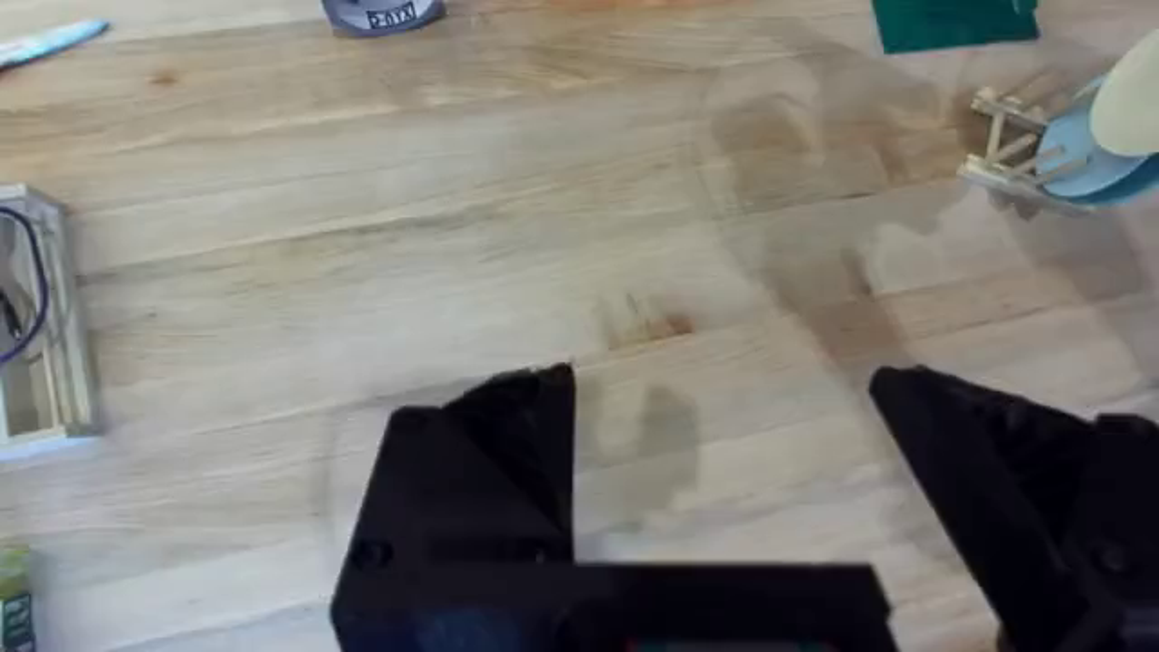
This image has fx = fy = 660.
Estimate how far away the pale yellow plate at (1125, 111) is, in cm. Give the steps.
True size ~ 7.7 cm
Opposite edges: (1125, 57), (1125, 154)
Apparent size = 154 - 57 = 97 px
Distance = focal length * true size / apparent size = 660 * 7.7 / 97 = 52.4 cm
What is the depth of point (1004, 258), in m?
0.594
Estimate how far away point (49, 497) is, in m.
0.474
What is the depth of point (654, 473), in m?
0.529
